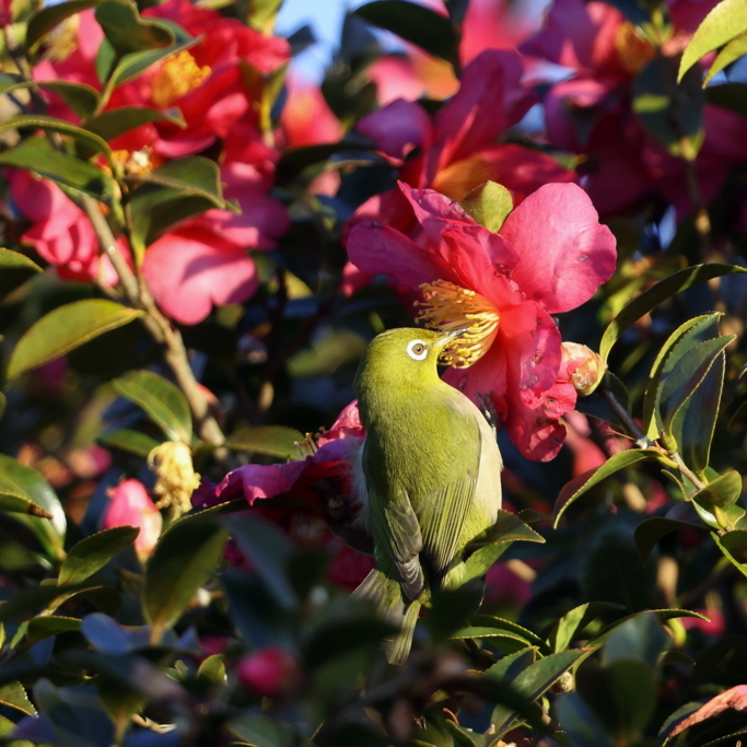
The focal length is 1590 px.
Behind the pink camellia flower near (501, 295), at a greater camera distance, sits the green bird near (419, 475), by 82mm.
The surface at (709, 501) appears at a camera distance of 450mm.
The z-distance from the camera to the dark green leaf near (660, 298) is 462mm.
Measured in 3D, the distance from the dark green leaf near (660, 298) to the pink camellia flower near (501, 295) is 47mm.
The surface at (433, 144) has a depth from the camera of 570mm.
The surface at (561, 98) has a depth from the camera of 644mm.
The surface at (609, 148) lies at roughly 658mm from the camera.
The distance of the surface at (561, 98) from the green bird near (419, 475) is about 180mm.
